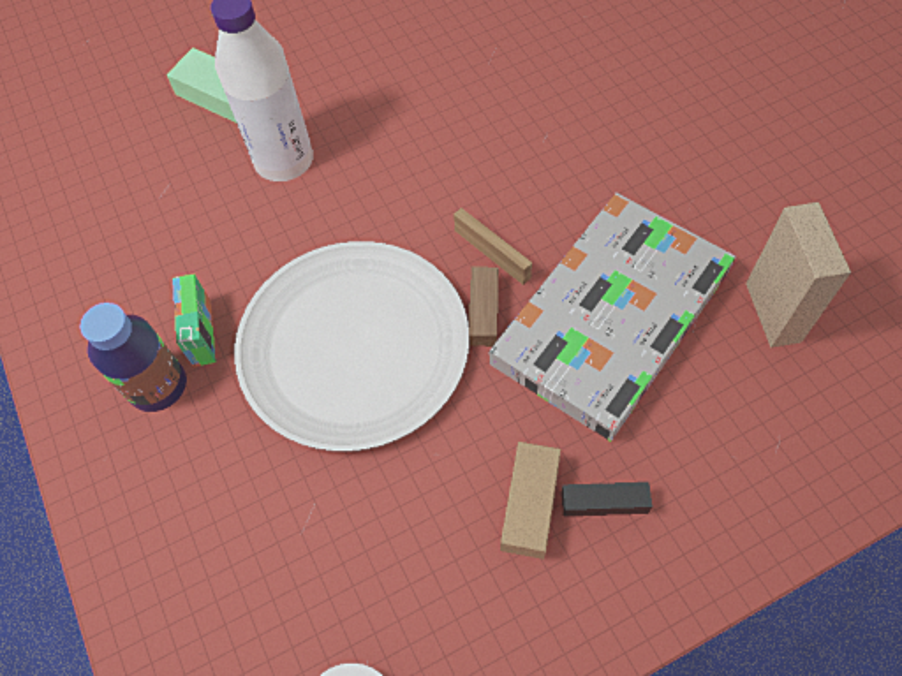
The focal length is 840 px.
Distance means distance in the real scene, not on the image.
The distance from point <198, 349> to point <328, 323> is 4 inches.
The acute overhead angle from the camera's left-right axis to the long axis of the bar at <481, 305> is 88 degrees.
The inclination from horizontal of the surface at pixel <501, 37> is 0 degrees.
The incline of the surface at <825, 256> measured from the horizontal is 0 degrees.
